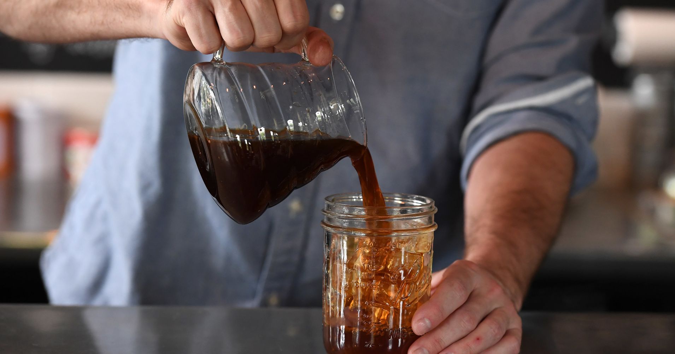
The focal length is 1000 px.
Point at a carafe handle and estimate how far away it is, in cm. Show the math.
Location: (222, 49)
Edges: (213, 55), (306, 49)
Apparent span = sqrt((306 - 213)**2 + (55 - 49)**2) = 93 px
Actual span ~ 6.4 cm
Distance from the camera = focal length * actual span / apparent span = 1000 * 6.4 / 93 = 68.8 cm
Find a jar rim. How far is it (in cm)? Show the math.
Location: (386, 211)
Edges: (325, 206), (434, 206)
Apparent span = 434 - 325 = 109 px
Actual span ~ 7.6 cm
Distance from the camera = focal length * actual span / apparent span = 1000 * 7.6 / 109 = 69.7 cm
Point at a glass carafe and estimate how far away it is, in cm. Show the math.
Location: (267, 127)
Edges: (194, 156), (356, 92)
Apparent span = sqrt((356 - 194)**2 + (156 - 92)**2) = 174 px
Actual span ~ 11.8 cm
Distance from the camera = focal length * actual span / apparent span = 1000 * 11.8 / 174 = 67.8 cm
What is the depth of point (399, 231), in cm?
68.1
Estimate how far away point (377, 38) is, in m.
1.02
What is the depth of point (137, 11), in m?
0.75
